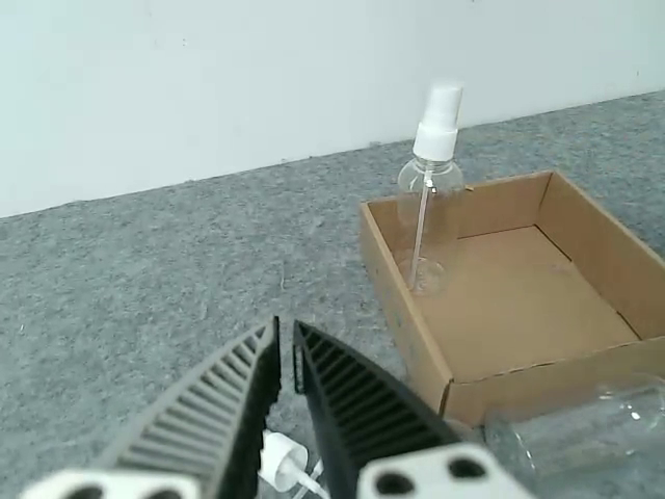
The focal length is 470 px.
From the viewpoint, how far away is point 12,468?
0.239 metres

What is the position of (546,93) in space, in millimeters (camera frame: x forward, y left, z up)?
(513, -233, 177)

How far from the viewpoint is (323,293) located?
32.4cm

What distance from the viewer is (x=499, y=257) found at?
34.1cm

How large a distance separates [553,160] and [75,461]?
437 mm

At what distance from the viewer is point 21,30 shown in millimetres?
354

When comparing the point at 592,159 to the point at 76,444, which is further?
the point at 592,159

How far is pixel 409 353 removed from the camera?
26.8 cm

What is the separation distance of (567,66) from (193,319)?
461 millimetres

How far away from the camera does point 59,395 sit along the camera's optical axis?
0.888ft

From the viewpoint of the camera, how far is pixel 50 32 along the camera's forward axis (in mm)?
360

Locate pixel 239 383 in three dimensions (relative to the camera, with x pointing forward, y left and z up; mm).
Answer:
(100, 20, -27)

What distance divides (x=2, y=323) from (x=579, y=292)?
1.265 feet

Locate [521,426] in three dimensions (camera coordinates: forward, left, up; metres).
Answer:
(0.237, -0.095, -0.086)

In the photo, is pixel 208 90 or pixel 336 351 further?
pixel 208 90

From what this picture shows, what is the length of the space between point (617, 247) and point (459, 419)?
148mm

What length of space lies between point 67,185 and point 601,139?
0.509 m

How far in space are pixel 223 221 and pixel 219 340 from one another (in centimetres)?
11.7

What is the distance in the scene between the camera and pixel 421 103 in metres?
0.483

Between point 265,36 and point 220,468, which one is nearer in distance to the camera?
point 220,468

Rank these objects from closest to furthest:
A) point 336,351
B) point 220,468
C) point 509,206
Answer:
1. point 220,468
2. point 336,351
3. point 509,206

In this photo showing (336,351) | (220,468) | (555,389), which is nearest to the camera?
(220,468)

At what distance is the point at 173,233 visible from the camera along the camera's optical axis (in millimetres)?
373
